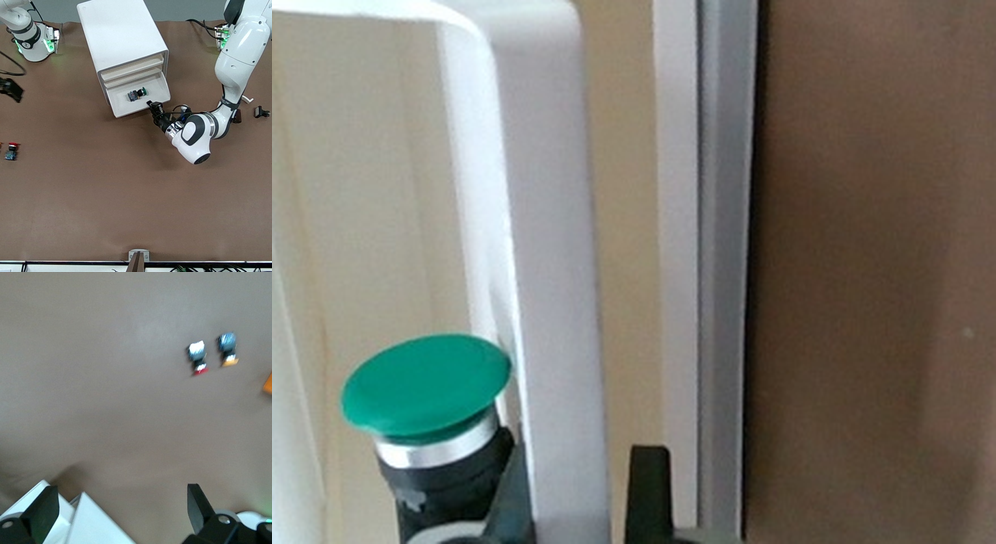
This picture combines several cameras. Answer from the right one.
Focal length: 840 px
Operator: Let me know the depth of the surface at x=548, y=41. Tell me briefly.
Robot: The scene depth at the surface at x=548, y=41 is 5 inches.
Operator: Work out how far the green button seen at x=428, y=389 is from the surface at x=548, y=41. Answer in a sentence.
Robot: A straight line from the green button seen at x=428, y=389 to the surface at x=548, y=41 would be 4 inches long.
Operator: The surface at x=793, y=20 to the surface at x=966, y=163, how far? Answer in a sentence.
Robot: The distance of the surface at x=793, y=20 from the surface at x=966, y=163 is about 3 inches.
Operator: Camera-to-green button seen at x=428, y=389 range? Answer in a sentence.
Robot: The camera is separated from the green button seen at x=428, y=389 by 7 inches.
Operator: Say which is nearer to the lens: the surface at x=966, y=163 or the surface at x=793, y=20. Answer in a sentence.
Robot: Comparing the surface at x=966, y=163 and the surface at x=793, y=20, the smaller distance from the camera belongs to the surface at x=966, y=163.
Operator: Depth check: is the surface at x=786, y=523 in front of the surface at x=795, y=208 from the camera's point of view? True or false?
Robot: False.
Operator: How far does the surface at x=672, y=311 lie from the point of view of this shot? Answer in a sentence.
Robot: The surface at x=672, y=311 appears at a camera distance of 10 inches.
